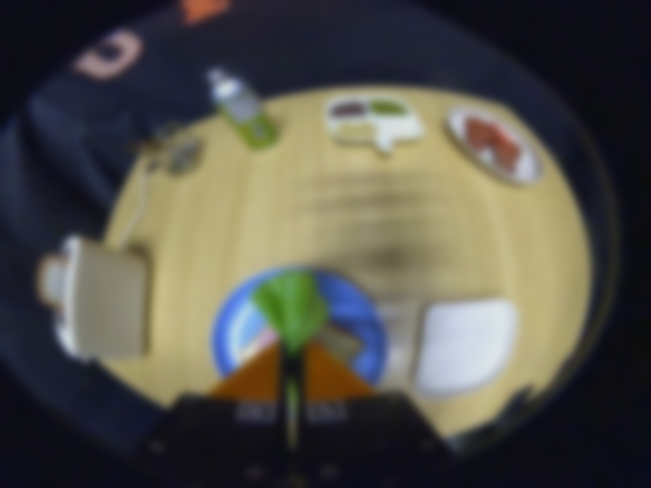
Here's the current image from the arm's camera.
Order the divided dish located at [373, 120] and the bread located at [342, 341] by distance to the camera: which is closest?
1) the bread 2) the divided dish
1
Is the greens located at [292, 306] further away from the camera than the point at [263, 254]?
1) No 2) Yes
1
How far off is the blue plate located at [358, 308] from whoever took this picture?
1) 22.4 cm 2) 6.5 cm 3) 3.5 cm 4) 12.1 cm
1
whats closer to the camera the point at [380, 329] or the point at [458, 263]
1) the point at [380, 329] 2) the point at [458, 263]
1
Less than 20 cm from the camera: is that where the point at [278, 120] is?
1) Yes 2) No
2
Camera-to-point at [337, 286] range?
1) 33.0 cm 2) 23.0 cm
2
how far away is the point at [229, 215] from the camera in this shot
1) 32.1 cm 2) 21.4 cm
1
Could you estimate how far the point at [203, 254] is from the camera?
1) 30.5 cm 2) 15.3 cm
1
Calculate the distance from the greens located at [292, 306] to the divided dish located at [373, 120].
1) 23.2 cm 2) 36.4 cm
2
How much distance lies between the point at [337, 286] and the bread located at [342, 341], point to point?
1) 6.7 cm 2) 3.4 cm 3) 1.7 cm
1
